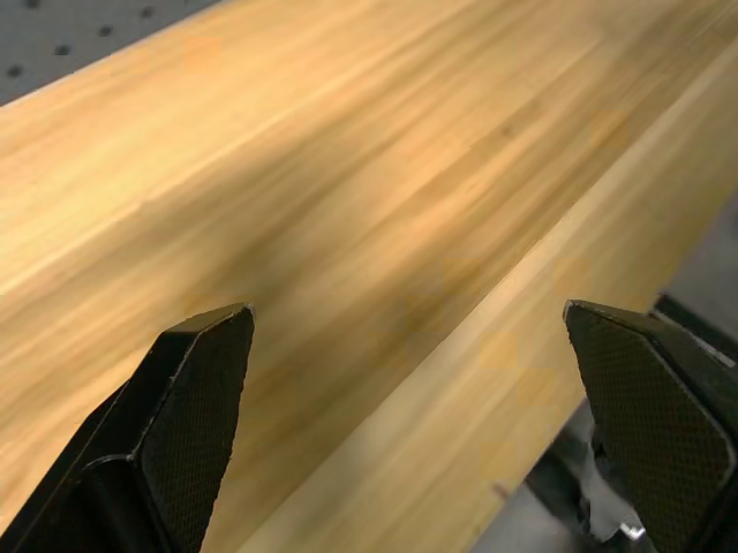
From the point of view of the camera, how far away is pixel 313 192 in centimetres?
24.1

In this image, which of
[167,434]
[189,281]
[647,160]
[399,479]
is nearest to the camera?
[167,434]

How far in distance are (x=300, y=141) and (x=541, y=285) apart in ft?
0.497

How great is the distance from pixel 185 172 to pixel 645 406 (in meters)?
0.237

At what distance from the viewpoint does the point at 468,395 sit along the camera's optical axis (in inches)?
7.63

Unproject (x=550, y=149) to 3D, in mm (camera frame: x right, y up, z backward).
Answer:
(105, 73, -259)

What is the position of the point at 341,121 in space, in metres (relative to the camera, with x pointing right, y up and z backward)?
(-0.015, 0.091, -0.266)

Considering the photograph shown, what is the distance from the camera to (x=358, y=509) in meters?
0.171

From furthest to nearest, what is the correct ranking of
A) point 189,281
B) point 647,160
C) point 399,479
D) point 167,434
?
point 647,160, point 189,281, point 399,479, point 167,434

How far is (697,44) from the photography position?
0.307 metres

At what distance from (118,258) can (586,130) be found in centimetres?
26.6

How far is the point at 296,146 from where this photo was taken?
0.256 meters

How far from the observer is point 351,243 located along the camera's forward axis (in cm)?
22.8

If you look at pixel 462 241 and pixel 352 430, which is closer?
pixel 352 430

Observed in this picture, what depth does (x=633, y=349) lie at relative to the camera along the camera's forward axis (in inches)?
3.03

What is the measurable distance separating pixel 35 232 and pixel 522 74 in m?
0.291

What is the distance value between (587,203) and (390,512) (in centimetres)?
18.4

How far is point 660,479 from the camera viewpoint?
7.0 cm

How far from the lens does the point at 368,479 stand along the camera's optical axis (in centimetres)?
17.5

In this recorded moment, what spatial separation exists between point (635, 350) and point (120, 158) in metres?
0.261

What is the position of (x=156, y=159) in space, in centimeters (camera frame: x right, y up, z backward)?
(-11.6, 6.4, -24.9)

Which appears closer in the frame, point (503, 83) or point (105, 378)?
point (105, 378)
